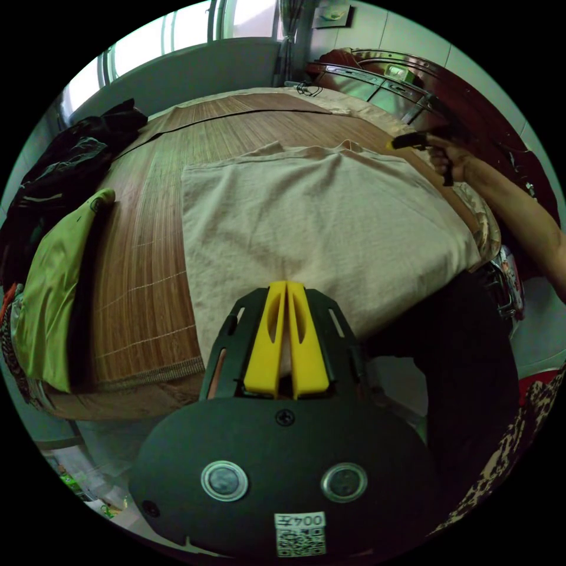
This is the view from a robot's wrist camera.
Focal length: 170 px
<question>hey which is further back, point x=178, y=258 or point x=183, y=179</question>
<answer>point x=183, y=179</answer>
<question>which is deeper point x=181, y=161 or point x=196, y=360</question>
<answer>point x=181, y=161</answer>
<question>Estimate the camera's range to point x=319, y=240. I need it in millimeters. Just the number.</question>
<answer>248</answer>
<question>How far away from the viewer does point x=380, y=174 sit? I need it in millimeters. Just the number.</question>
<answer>352</answer>
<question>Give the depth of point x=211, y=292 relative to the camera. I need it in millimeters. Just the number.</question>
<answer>210</answer>
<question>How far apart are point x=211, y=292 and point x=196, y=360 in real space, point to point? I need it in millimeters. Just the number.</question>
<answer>93</answer>
